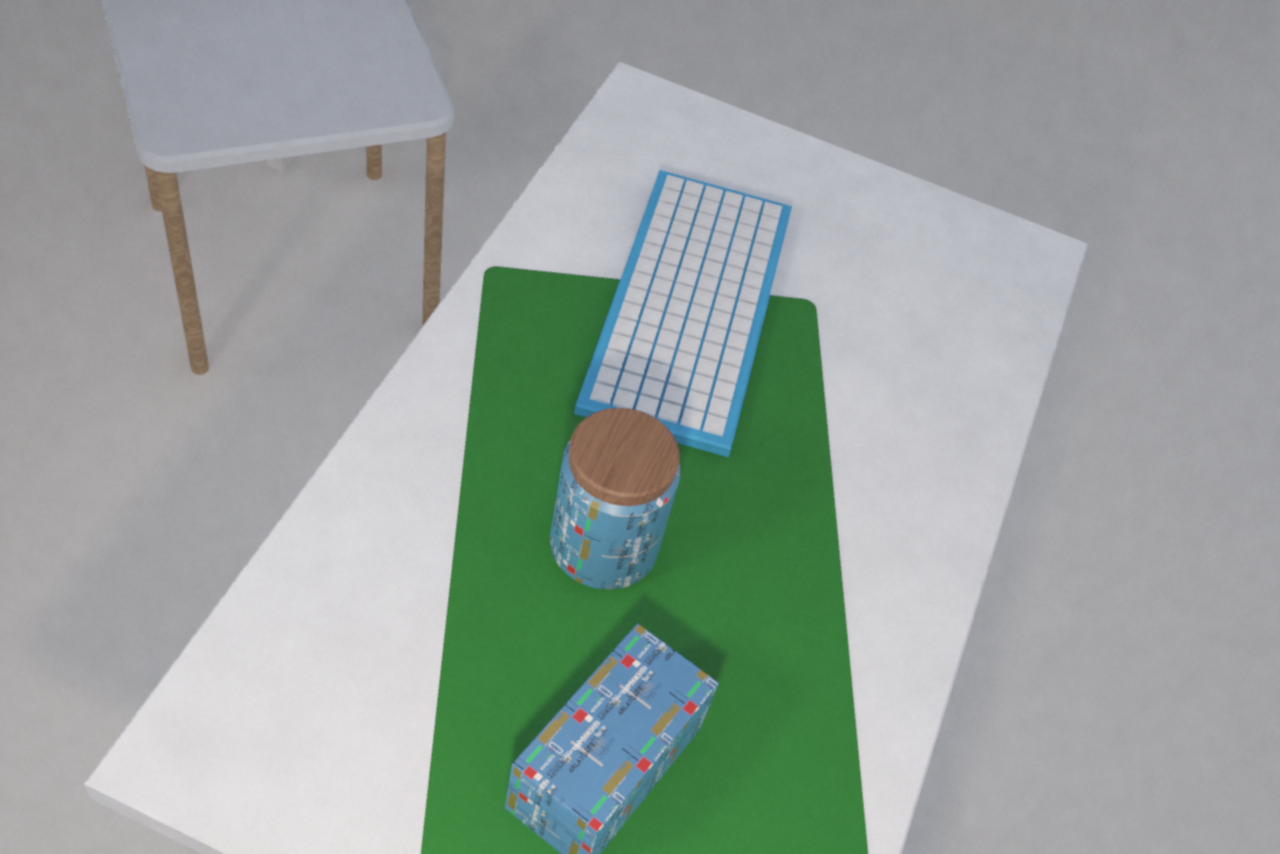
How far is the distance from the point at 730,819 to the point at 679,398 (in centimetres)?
34.9

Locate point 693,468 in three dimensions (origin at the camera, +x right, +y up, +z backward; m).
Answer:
(0.043, -0.033, -1.093)

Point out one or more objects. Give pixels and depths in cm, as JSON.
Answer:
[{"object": "jar", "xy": [614, 497], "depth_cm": 91.9}]

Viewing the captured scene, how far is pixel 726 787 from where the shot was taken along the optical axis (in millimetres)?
932

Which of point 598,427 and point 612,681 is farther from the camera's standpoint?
point 598,427

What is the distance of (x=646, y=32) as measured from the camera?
9.470 ft

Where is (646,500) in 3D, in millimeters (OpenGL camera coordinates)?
(4, -50, -927)

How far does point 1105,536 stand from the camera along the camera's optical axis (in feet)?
7.36

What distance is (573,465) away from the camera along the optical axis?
928 millimetres

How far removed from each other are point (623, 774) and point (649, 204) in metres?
0.58

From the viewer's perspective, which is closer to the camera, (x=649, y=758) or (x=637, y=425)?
(x=649, y=758)

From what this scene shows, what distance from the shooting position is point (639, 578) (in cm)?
101.2

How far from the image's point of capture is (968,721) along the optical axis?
6.556ft

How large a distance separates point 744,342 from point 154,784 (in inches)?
22.73

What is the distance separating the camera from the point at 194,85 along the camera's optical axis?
1.91 m

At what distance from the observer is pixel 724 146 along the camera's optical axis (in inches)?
52.72

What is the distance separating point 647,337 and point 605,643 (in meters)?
0.28

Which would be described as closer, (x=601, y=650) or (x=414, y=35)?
(x=601, y=650)
